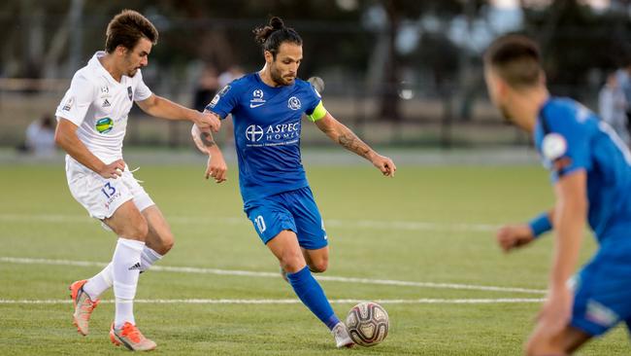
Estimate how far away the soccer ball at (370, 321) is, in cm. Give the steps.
Edges: (367, 301), (367, 346)
Actual span ≈ 30.7 cm
Span in pixels = 346 − 301 = 45 px
Focal length ≈ 2150 px
Distance = focal length × actual span ÷ span in pixels = 2150 × 30.7 ÷ 45 = 1466.8 cm
